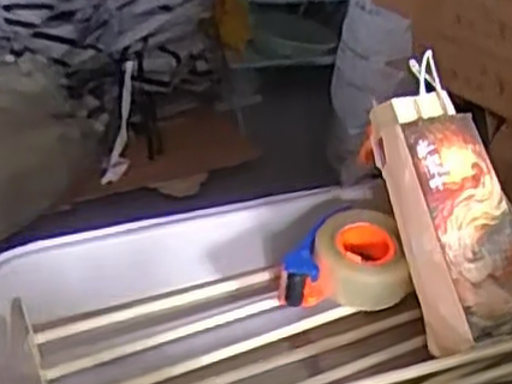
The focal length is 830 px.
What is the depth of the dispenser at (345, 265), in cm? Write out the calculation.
Endpoints: (280, 282), (412, 283)
Actual size ≈ 16.9 cm
Apparent size = √((412 - 280)² + (283 - 282)²) = 132 px
Distance from the camera = focal length × actual size / apparent size = 830 × 16.9 / 132 = 106.3 cm
